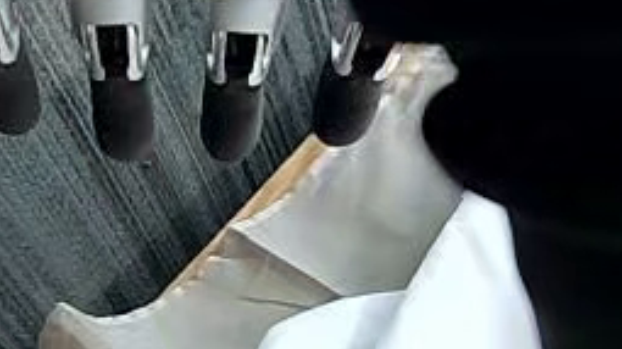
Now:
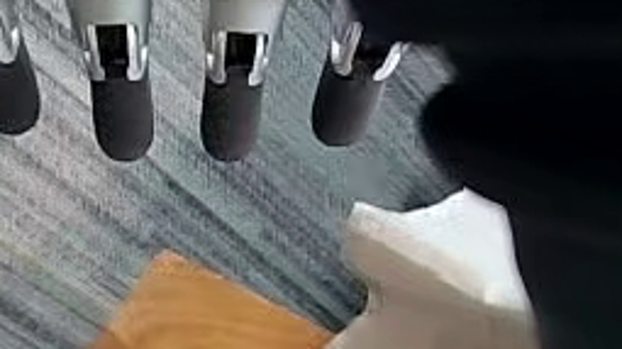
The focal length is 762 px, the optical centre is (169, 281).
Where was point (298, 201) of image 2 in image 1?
[15, 273]
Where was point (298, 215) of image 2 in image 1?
[13, 286]
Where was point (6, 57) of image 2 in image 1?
on the gripper
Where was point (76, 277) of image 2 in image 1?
out of view
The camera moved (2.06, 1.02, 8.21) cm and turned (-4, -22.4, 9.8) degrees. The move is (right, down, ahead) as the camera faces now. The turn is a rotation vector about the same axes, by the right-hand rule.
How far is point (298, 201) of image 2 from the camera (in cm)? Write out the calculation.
In image 1: (15, 273)
Lens distortion: small
Corrected for the turn = (15, 273) rotated by (4, 22.4, -9.8) degrees = (312, 220)
Parallax in y = 220 - 201 = 19 px
Pixels from centre = 220 - 281 = -61 px
Depth = (focal length × move down - pixels from centre × move ahead) / parallax = (762 × 1.02 - (-61) × 8.21) / 19 = (777.24 - (-500.81)) / 19 = 1278.05 / 19 = 67.3 cm
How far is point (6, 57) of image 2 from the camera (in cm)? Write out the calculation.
In image 1: it moves with the camera, so can't triangulate
Depth ≈ 15.5 cm
